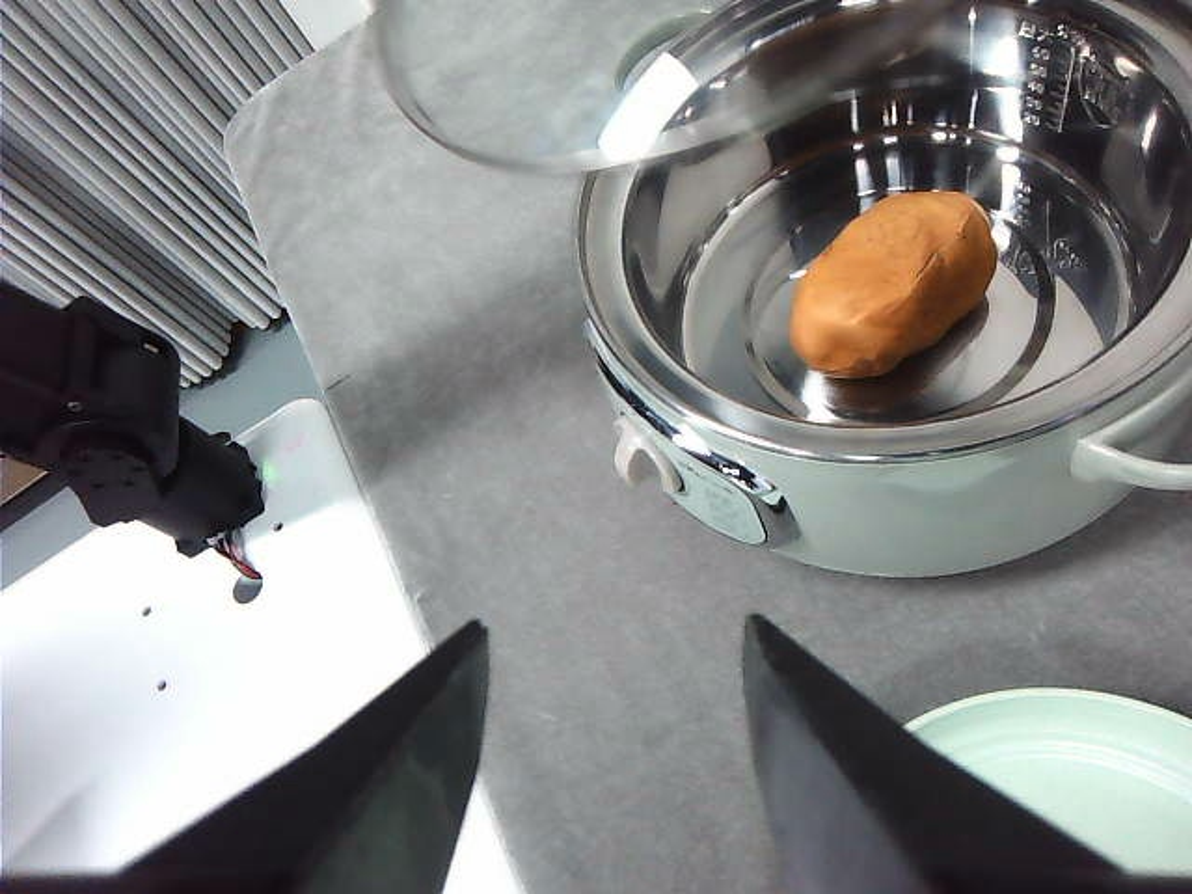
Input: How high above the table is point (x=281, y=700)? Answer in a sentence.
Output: Relative to the table, the height of point (x=281, y=700) is 0mm.
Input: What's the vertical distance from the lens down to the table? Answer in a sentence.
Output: The camera is 384mm above the table.
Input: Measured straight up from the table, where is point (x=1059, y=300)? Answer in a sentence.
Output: Point (x=1059, y=300) is 40mm above the table.
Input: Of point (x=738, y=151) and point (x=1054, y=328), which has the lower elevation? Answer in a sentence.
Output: The one that's lower is point (x=1054, y=328).
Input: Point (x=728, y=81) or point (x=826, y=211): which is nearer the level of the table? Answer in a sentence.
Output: The one that's lower is point (x=826, y=211).
